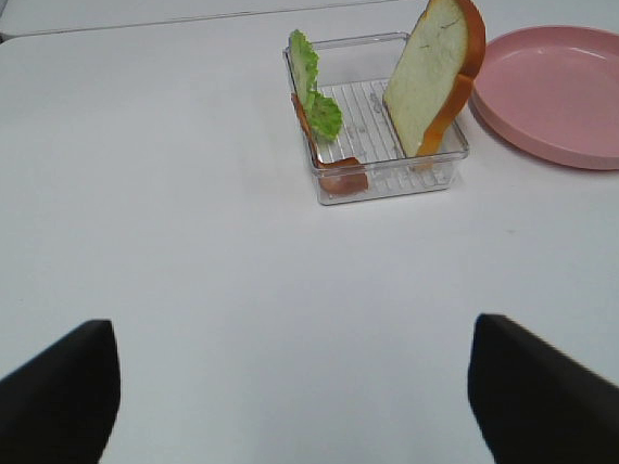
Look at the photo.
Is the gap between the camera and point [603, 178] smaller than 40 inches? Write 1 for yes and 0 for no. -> 1
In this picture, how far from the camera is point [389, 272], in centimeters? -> 43.2
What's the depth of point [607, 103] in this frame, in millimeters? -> 552
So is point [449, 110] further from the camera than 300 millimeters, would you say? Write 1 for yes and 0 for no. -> 1
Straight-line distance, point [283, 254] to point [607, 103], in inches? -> 14.6
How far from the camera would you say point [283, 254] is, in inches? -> 17.5
